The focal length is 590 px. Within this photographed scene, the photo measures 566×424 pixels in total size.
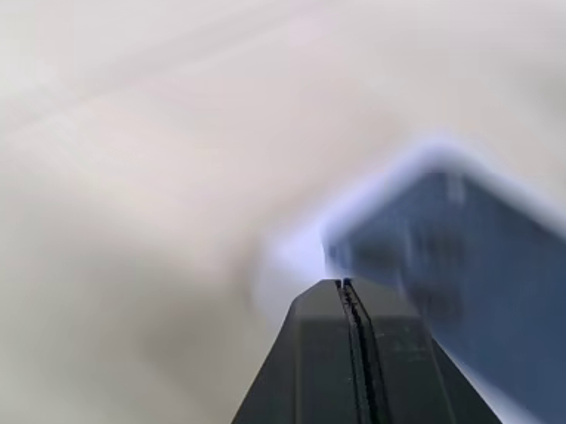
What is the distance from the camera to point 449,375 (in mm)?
67

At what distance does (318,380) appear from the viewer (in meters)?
0.065

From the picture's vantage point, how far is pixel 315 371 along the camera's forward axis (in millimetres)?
66

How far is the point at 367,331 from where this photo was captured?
0.238ft

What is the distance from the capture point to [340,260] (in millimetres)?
156

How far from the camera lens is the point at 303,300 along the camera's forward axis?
0.081m

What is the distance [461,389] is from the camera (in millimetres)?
66

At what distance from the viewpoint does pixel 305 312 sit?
3.05 inches

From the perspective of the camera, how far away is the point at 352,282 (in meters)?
0.089
